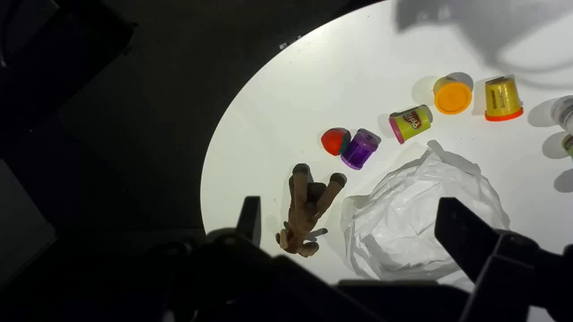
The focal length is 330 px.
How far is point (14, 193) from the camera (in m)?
1.98
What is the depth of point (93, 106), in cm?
162.3
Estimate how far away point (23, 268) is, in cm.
194.1
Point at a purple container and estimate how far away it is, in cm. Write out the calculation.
Location: (363, 146)
Edge pixels: (348, 166), (371, 134)
Size in pixels = √((371 - 348)² + (166 - 134)²) = 39 px
Actual size ≈ 6.9 cm
Distance = focal length × actual size / size in pixels = 330 × 6.9 / 39 = 58.4 cm
